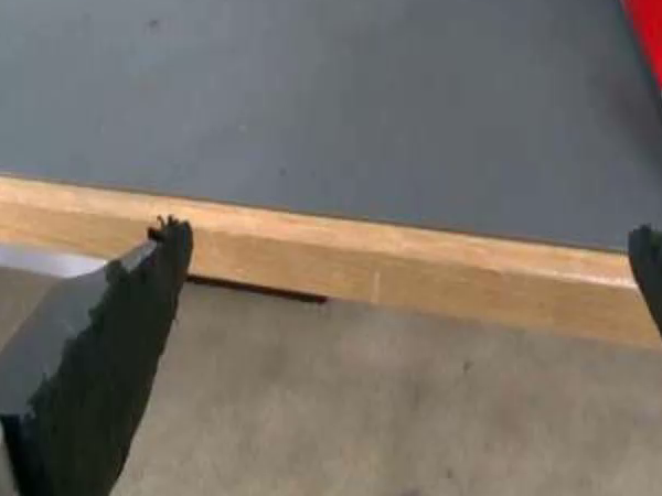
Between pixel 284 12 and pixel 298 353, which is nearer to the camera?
pixel 284 12

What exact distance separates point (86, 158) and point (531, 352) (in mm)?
993

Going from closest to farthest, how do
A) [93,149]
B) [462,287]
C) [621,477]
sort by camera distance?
[462,287]
[93,149]
[621,477]

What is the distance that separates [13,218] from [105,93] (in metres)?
0.077

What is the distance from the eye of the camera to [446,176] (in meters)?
0.257

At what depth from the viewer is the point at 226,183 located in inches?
10.87

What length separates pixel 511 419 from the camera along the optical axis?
1021 mm

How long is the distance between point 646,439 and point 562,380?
16.6cm

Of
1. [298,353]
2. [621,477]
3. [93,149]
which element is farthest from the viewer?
[298,353]

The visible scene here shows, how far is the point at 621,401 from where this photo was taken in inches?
39.99

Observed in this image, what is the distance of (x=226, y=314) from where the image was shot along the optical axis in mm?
1273

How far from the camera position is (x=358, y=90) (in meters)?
0.311

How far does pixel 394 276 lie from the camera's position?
0.247 meters

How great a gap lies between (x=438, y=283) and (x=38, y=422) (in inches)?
7.34

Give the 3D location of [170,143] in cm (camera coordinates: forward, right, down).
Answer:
(30.2, -8.7, -4.2)

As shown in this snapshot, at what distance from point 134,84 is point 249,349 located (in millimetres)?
886

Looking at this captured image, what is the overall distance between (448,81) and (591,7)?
0.113m

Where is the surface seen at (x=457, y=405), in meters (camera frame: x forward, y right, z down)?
(1.055, 0.250, 0.233)

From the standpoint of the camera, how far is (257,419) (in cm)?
108.8

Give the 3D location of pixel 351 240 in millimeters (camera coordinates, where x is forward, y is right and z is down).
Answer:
(249, 10, -2)

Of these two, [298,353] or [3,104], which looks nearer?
[3,104]

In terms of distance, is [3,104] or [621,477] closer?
[3,104]

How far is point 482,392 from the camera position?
1.065 metres
